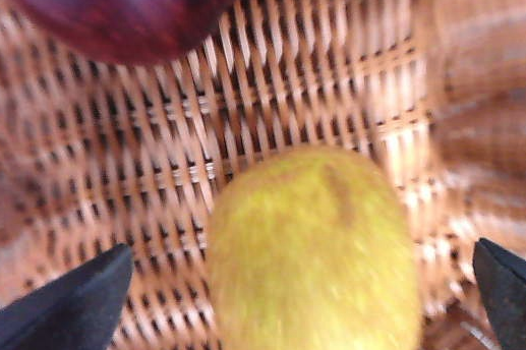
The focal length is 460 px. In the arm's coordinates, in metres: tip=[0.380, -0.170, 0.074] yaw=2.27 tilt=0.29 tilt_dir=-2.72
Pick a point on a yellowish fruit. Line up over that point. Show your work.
Yellowish fruit: pixel (311, 270)
Spot straight below the gripper: (308, 253)
Offset right in the image ~ 0.000 m
Offset up in the image ~ 0.000 m
Image right, in the arm's axes = (cos(yaw), sin(yaw)) = (cos(2.27), sin(2.27)) = (-0.644, 0.765)
Image up, in the arm's axes = (-sin(yaw), cos(yaw)) = (-0.765, -0.644)
Move = offset right * image right + offset up * image up = 0.000 * (-0.644, 0.765) + 0.000 * (-0.765, -0.644) = (0.000, 0.000) m
New position = tip + move = (0.380, -0.170) + (0.000, 0.000) = (0.380, -0.170) m
Length of the move = sqrt(0.000**2 + 0.000**2) = 0.000 m
Lined up to begin with (within 0.02 m)? 0.000 < 0.02, so yes
